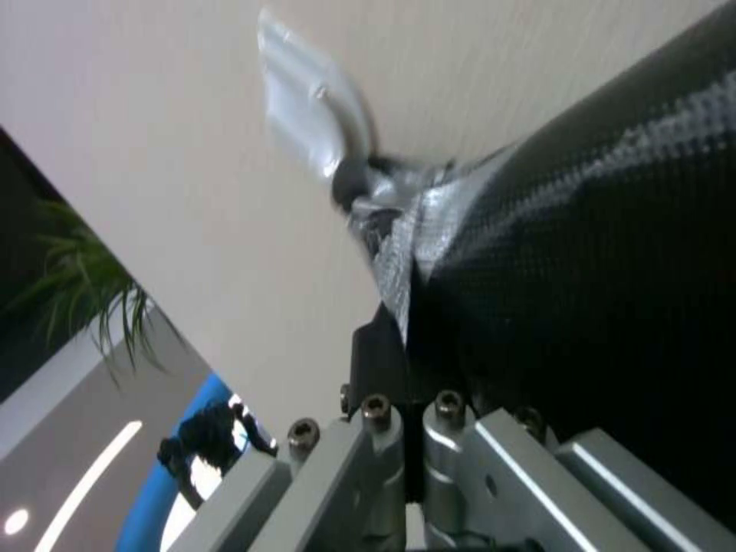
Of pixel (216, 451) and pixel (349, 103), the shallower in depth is pixel (349, 103).
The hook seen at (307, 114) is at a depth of 14.1 centimetres.
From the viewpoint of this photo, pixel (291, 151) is 16.4 centimetres away.
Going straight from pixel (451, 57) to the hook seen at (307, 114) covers 6.0 centimetres.
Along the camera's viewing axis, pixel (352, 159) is 13.6 centimetres out.
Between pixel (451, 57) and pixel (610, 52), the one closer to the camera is pixel (610, 52).
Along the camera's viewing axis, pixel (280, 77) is 14.2 centimetres out.
